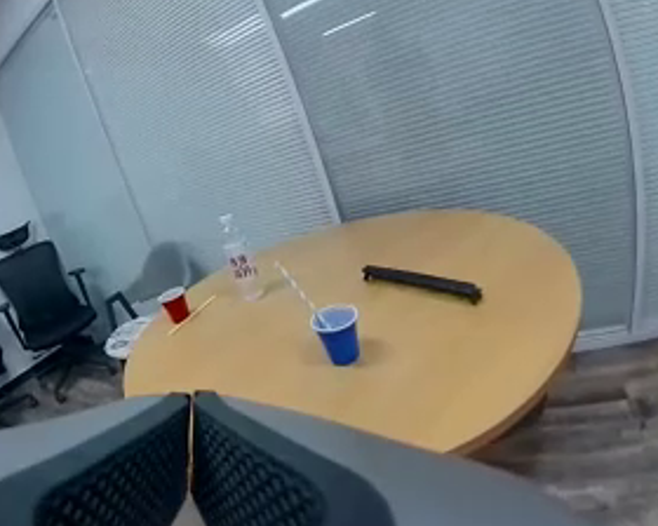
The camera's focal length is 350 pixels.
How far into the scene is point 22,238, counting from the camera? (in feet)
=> roughly 6.6 feet
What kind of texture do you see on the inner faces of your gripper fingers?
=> A dark, bumpy grid texture
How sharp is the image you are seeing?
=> Slightly soft and blurry
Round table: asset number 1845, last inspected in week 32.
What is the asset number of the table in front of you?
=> The table's asset number is 1845.
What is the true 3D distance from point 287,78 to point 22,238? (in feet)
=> roughly 7.8 feet
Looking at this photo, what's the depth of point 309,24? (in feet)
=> roughly 3.7 feet
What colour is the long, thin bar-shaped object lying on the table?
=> The long bar-shaped object is black.
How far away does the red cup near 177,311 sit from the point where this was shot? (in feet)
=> roughly 2.8 feet
